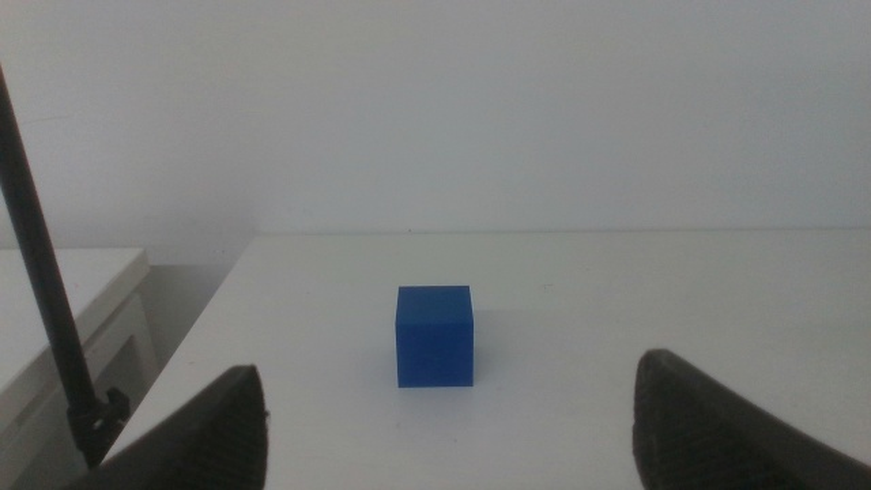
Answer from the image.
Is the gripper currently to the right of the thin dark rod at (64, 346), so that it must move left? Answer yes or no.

Yes

